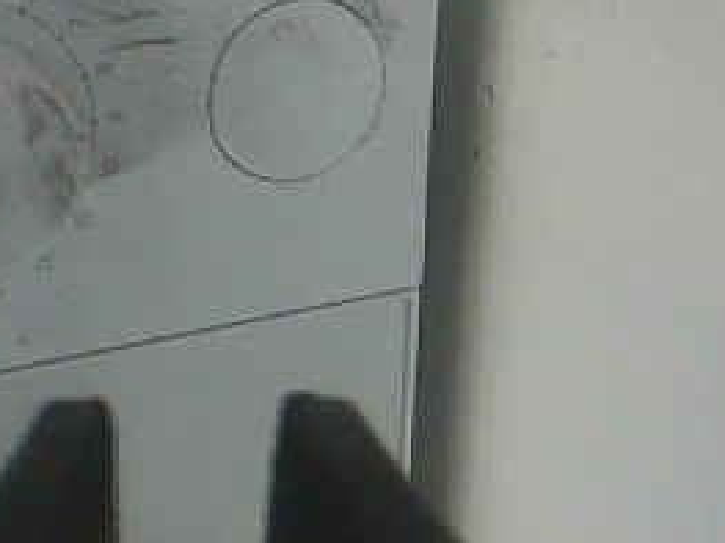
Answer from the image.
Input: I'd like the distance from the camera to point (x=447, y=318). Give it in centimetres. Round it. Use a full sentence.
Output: Point (x=447, y=318) lies at roughly 31 centimetres from the camera.
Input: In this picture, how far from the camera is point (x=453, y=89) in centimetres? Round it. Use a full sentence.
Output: The distance between the lens and point (x=453, y=89) is 29 centimetres.
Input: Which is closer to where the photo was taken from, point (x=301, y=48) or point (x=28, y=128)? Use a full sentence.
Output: In the depth comparison of point (x=301, y=48) and point (x=28, y=128), the closer one is point (x=28, y=128).
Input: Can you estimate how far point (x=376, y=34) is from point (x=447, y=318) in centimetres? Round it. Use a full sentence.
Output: Going straight from point (x=447, y=318) to point (x=376, y=34) covers 8 centimetres.
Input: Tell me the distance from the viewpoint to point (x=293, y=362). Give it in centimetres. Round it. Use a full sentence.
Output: Point (x=293, y=362) sits 28 centimetres from the camera.
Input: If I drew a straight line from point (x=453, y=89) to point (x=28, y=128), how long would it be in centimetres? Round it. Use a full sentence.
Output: As the crow flies, point (x=453, y=89) to point (x=28, y=128) is 11 centimetres.
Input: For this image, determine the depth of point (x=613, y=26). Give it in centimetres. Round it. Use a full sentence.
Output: The depth of point (x=613, y=26) is 24 centimetres.
